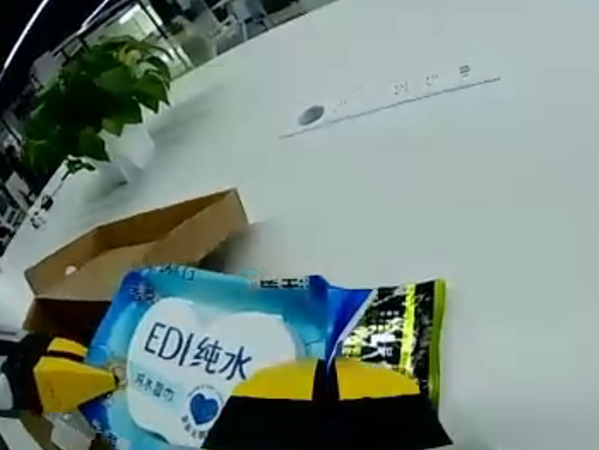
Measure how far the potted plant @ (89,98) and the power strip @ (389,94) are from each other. 53.8 centimetres
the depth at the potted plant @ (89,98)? 56.9 centimetres
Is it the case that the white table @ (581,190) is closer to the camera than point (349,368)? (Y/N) N
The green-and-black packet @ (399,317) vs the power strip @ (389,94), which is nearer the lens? The green-and-black packet
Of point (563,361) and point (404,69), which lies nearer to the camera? Point (563,361)
